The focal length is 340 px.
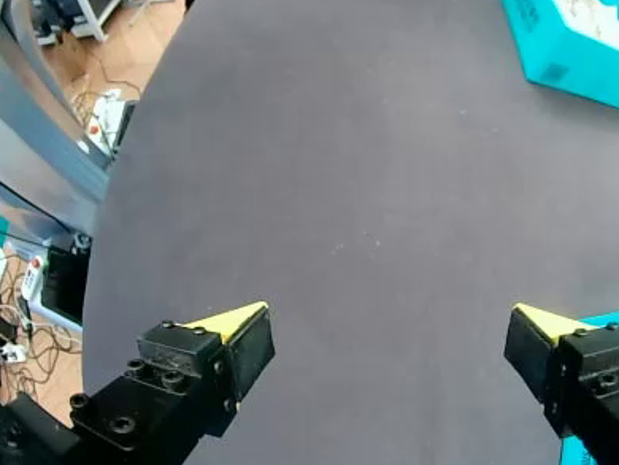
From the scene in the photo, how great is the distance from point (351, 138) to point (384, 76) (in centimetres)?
12.4

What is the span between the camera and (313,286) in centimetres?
37.7

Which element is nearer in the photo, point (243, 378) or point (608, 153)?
point (243, 378)

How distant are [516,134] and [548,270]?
0.214 m

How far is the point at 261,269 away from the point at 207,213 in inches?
3.88

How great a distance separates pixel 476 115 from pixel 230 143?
1.174ft

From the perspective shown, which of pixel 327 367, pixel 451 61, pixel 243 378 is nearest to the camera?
pixel 243 378

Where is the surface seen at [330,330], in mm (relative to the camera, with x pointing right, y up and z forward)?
(20, -110, 362)

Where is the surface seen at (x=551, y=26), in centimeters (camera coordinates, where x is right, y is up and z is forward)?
(36.5, 32.3, 34.5)

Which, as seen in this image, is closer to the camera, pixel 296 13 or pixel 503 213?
pixel 503 213

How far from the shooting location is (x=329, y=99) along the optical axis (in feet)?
1.453

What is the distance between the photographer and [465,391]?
0.331 m

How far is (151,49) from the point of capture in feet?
4.873

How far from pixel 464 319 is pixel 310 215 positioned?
22.1 centimetres

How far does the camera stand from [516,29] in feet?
1.501

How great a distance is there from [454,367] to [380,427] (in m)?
0.112

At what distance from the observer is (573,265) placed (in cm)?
35.6

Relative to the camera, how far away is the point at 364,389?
34.2 centimetres

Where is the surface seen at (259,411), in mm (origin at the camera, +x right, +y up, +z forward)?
(-67, -203, 341)

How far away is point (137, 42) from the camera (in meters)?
1.519

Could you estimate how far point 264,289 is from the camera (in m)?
0.378

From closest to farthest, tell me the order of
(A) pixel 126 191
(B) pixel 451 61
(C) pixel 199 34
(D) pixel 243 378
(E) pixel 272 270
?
1. (D) pixel 243 378
2. (E) pixel 272 270
3. (A) pixel 126 191
4. (B) pixel 451 61
5. (C) pixel 199 34
